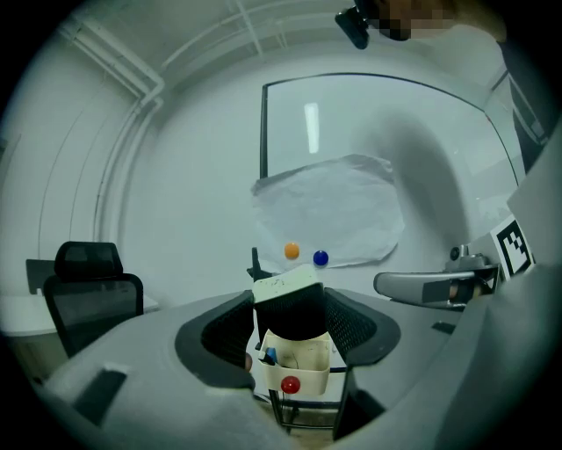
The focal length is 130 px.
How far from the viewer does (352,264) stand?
23.2 cm

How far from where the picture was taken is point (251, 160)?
32.7 centimetres

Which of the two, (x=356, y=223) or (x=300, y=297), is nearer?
(x=300, y=297)

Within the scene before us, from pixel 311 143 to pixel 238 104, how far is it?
37.5 centimetres

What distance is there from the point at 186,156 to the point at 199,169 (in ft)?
0.498

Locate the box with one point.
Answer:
(296, 362)

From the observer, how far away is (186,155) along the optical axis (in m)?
0.465

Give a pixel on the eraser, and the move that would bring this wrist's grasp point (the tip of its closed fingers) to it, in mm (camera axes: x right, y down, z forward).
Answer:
(288, 300), offset (-5, 5, -16)

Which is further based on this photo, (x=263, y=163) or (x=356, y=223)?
(x=263, y=163)

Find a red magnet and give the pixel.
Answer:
(288,385)

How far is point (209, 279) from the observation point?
1.118 ft

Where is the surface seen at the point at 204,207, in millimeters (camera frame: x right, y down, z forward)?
(-255, -51, 379)

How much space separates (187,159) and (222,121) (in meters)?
0.217

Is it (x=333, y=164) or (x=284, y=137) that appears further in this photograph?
(x=284, y=137)

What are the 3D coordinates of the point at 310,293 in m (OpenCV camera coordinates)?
(0.020, 0.054, 0.095)

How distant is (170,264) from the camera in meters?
0.415

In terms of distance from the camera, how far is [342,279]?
23.9 centimetres

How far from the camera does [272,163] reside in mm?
302

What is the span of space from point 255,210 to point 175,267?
419mm

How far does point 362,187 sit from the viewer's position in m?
0.229
